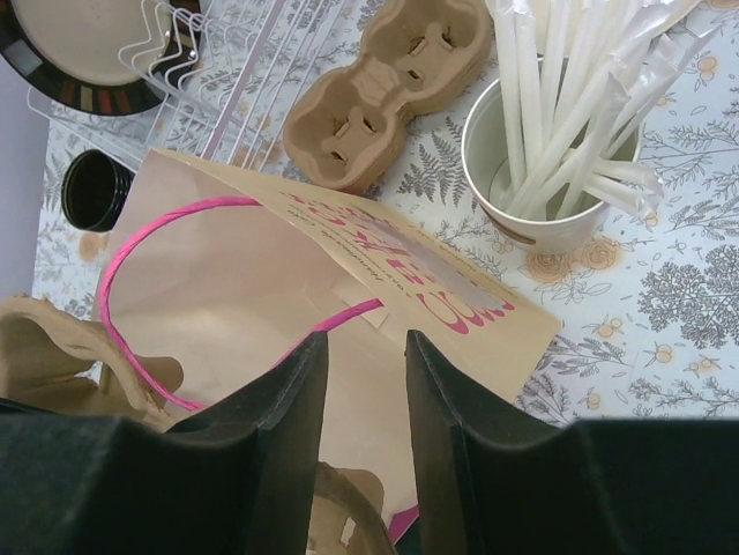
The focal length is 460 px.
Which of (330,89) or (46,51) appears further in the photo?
(46,51)

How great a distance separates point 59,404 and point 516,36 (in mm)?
315

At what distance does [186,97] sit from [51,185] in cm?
28.6

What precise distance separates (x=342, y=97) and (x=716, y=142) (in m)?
0.33

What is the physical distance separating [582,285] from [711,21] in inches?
9.46

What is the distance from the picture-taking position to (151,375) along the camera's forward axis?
0.654 ft

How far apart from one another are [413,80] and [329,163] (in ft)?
0.37

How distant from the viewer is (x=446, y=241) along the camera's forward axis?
448mm

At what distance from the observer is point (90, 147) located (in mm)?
657

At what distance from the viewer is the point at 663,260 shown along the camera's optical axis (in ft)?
1.24

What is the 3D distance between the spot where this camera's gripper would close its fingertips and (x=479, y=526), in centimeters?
9.1

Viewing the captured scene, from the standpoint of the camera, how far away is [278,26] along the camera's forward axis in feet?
1.77

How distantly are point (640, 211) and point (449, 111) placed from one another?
28.4cm

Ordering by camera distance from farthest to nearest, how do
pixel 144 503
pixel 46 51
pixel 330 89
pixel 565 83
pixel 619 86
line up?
pixel 46 51 → pixel 330 89 → pixel 565 83 → pixel 619 86 → pixel 144 503

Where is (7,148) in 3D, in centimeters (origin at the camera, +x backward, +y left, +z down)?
(-67.6, 54.6, -20.2)

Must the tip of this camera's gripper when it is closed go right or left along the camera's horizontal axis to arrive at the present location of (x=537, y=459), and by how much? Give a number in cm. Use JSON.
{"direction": "right", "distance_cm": 1.7}

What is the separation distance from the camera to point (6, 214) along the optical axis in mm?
681

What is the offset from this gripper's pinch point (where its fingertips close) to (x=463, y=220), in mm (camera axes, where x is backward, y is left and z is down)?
(-294, -93, -80)

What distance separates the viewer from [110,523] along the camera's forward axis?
0.03m

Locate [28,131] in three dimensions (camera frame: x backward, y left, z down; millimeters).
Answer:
(-698, 532, -235)

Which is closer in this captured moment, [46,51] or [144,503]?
[144,503]

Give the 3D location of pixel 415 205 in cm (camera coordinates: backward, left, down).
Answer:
(-46.3, -4.6, -7.9)

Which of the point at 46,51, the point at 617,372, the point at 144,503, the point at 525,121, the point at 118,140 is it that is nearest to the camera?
the point at 144,503

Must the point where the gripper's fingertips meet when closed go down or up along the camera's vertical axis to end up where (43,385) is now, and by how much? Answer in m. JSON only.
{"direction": "down", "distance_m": 0.030}

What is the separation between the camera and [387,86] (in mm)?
405

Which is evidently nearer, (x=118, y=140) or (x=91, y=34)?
(x=91, y=34)

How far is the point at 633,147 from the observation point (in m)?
0.26
